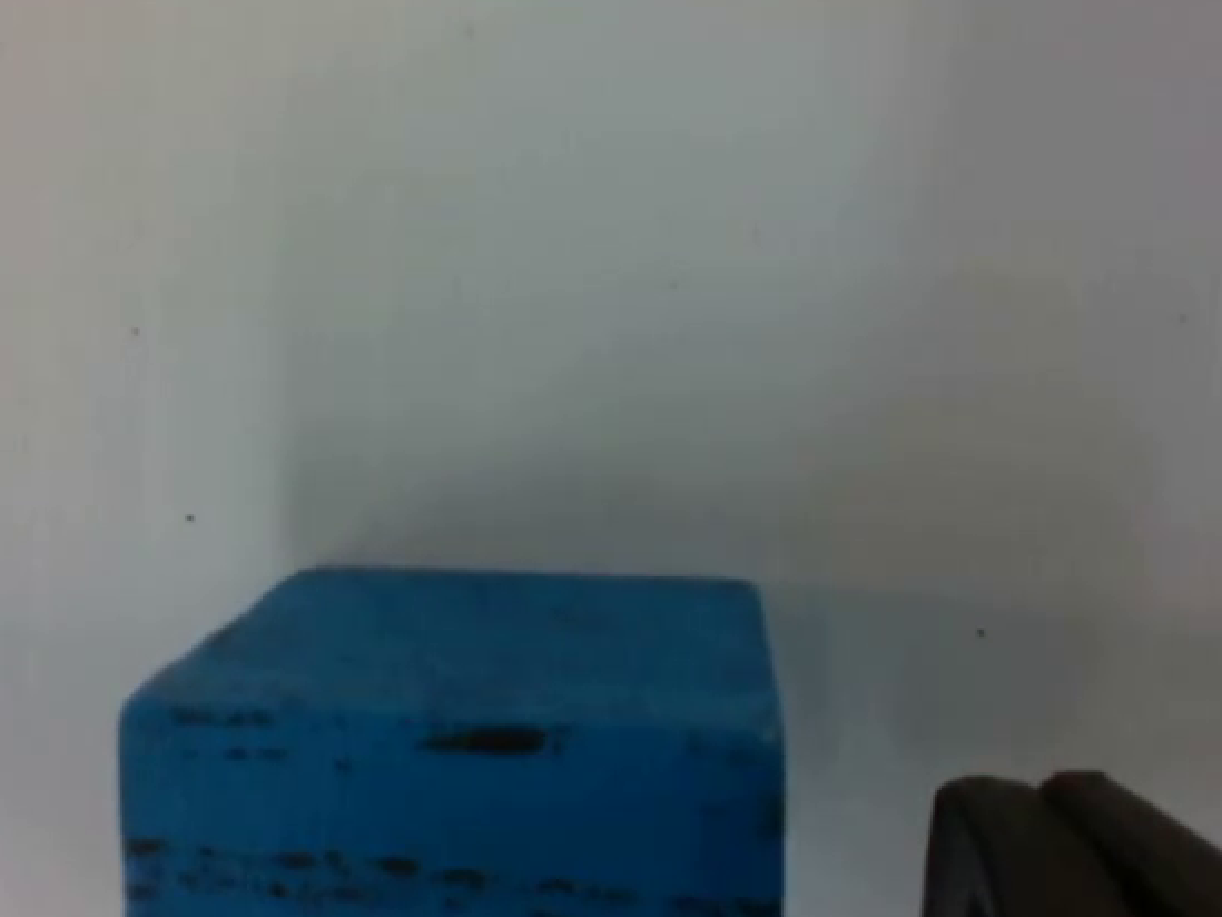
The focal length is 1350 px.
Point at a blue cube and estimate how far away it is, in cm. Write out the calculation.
Pixel: (457, 793)
Endpoints: (121, 785), (784, 785)
Apparent size = 784 − 121 = 663 px
Physical size ≈ 5.1 cm
Depth = focal length × physical size ÷ apparent size = 1350 × 5.1 ÷ 663 = 10.4 cm
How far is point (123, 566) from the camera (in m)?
0.159
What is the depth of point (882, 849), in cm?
14.7
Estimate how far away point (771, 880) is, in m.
0.099
